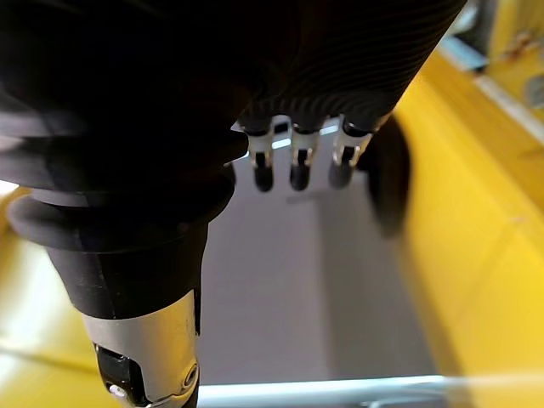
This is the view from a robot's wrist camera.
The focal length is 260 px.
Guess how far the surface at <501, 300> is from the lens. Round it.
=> 20 centimeters
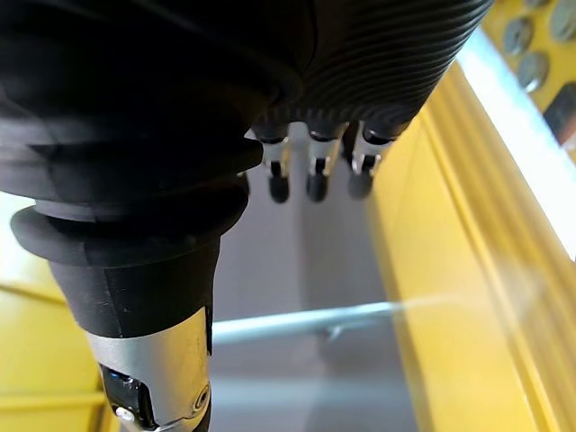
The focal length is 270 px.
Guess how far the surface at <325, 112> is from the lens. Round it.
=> 10 centimeters
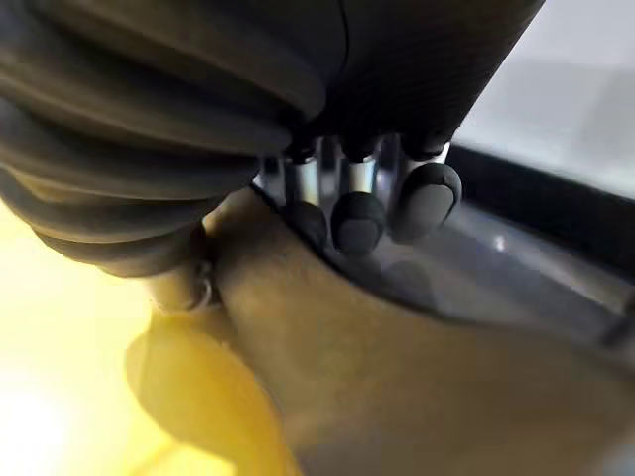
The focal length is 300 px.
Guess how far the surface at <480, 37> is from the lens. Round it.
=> 6 centimeters
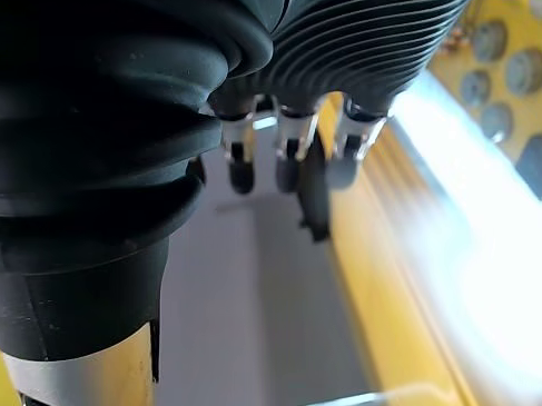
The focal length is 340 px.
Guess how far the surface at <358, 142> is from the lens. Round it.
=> 15 centimeters
